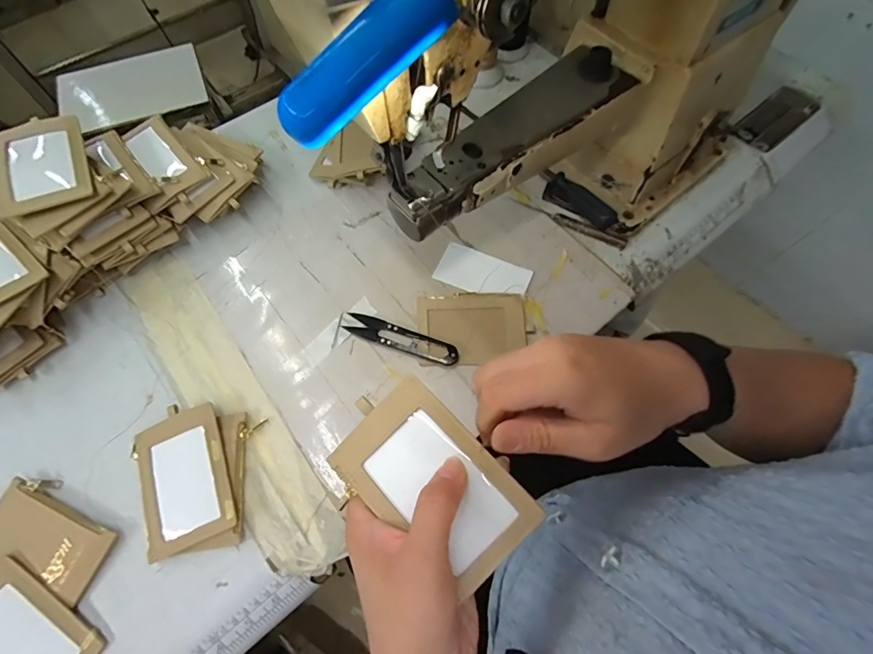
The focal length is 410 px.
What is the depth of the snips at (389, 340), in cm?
41.8
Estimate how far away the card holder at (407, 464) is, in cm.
23.9
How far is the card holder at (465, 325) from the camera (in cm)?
42.6
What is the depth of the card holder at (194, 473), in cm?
35.3
